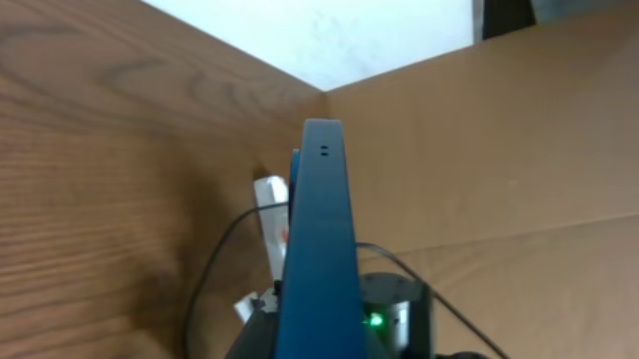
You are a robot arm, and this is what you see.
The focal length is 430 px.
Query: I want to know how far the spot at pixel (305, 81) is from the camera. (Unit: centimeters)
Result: around 92.9 cm
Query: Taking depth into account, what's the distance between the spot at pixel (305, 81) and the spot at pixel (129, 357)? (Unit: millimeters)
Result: around 684 mm
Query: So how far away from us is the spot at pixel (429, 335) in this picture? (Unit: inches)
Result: around 13.3 in
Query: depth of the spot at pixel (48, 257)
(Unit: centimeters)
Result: around 31.2 cm
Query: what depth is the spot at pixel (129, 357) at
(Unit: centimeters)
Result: around 36.2 cm
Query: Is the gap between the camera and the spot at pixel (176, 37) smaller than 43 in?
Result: yep
